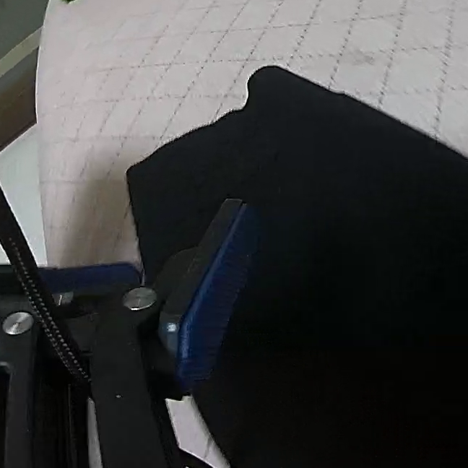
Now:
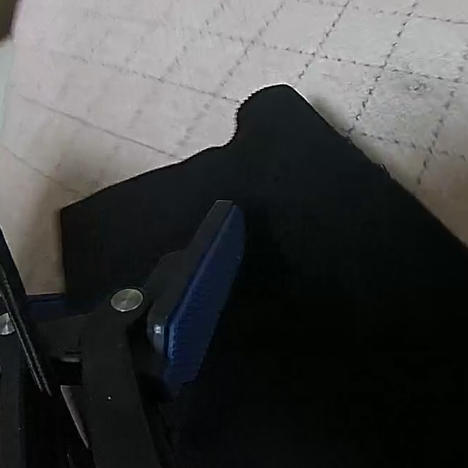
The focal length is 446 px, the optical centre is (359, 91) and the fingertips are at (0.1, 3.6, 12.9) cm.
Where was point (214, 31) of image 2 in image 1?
[217, 59]
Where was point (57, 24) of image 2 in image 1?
[85, 82]
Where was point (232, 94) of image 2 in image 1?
[238, 92]
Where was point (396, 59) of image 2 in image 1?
[349, 47]
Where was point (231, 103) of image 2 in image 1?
[239, 94]
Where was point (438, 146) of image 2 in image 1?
[386, 89]
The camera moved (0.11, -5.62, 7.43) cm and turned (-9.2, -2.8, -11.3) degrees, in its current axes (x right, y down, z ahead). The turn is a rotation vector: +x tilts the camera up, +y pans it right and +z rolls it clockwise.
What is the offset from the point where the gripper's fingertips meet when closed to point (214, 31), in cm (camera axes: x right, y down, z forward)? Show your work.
Same point in image 1: (217, 59)
Lens distortion: small
With the camera's turn undone = (217, 59) rotated by (9.2, 2.8, 11.3) degrees = (253, -39)
Parallax in y = -39 - 31 = -70 px
Pixels from centre = -39 - 91 = -130 px
Depth = (focal length * move down - pixels from centre * move ahead) / parallax = (446 * (-5.62) - (-130) * 7.43) / (-70) = (-2506.52 - (-965.9)) / (-70) = -1540.62 / (-70) = 22.0 cm
Right of the camera ≈ -7.5 cm
Down from the camera ≈ -3.1 cm
Offset = (right, down, depth) - fingertips = (-7.5, -3.1, 22.0) - (0.1, 3.6, 12.9) = (-7.6, -6.7, 9.1) cm
Would closing now pinch that exact spot? no
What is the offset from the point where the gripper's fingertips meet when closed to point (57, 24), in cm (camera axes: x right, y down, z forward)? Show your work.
Same point in image 1: (85, 82)
Lens distortion: too large to triangulate
Depth ≈ 25.5 cm
Right of the camera ≈ -21.0 cm
Down from the camera ≈ -4.7 cm
Offset = (right, down, depth) - fingertips = (-21.0, -4.7, 25.5) - (0.1, 3.6, 12.9) = (-21.1, -8.3, 12.6) cm
Would closing now pinch that exact spot? no
